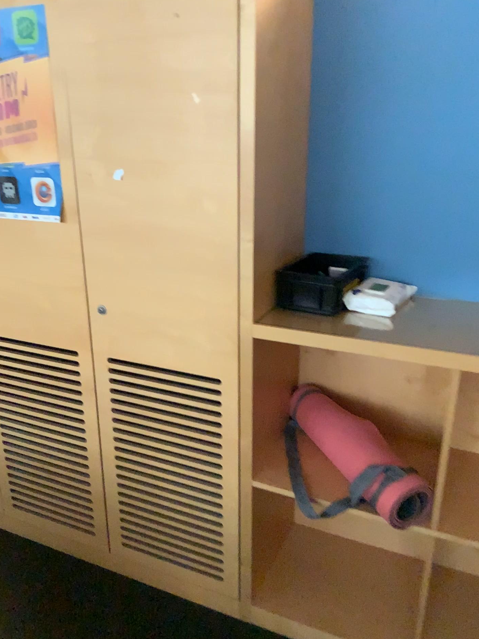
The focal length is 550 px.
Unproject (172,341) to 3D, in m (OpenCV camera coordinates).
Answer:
(-0.20, 0.07, 1.64)

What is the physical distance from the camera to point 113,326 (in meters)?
1.71

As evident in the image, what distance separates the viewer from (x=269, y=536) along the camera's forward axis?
206cm

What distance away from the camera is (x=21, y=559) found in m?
2.11

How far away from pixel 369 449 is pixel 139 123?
3.69 ft

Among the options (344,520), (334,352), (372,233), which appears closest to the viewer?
(372,233)

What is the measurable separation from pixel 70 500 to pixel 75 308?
80 cm

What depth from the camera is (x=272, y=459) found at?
175 cm

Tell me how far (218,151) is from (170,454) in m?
0.97

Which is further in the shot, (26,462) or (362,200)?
(26,462)

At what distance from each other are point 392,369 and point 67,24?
1427mm

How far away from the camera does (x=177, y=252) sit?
153 centimetres

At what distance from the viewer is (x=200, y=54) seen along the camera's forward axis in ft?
4.36

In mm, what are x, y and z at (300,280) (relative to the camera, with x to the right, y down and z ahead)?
(181, -116, 1615)

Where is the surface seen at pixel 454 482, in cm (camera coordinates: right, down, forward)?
(66, 50, 168)

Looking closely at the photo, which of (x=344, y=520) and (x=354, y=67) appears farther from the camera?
(x=344, y=520)

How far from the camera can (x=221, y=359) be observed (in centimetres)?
159

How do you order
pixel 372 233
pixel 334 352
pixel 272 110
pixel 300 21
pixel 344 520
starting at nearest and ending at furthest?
1. pixel 272 110
2. pixel 300 21
3. pixel 372 233
4. pixel 334 352
5. pixel 344 520

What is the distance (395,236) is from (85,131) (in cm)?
98

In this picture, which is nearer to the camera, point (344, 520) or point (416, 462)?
point (416, 462)

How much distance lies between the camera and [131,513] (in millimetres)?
1951

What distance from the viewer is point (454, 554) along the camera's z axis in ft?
6.47

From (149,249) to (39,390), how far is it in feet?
2.46
